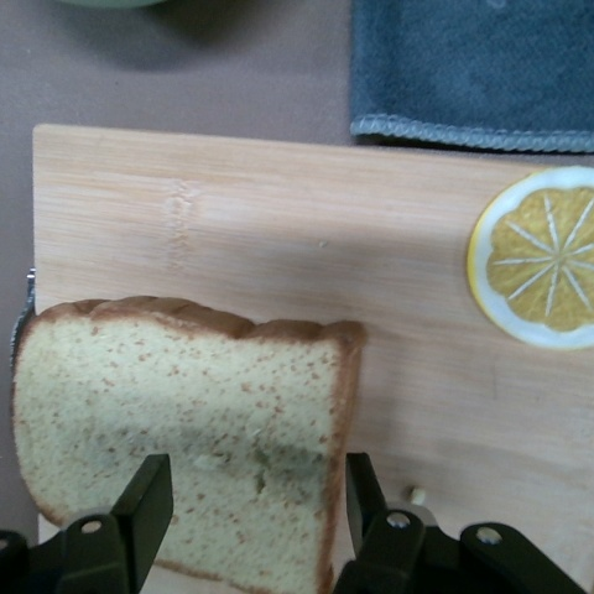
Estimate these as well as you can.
As viewed by the camera, the gripper fingers sit, relative to the cutting board located at (516, 433), on the left.
from the camera's view, the slice is, relative to the cutting board located at (516, 433), on the left.
The horizontal direction the round lemon-slice disc must move in the image to reach the slice is left.
the on-screen vertical direction for getting the round lemon-slice disc to the cutting board located at (516, 433) is down
The answer for where the round lemon-slice disc is vertically in the image relative to the slice is up.
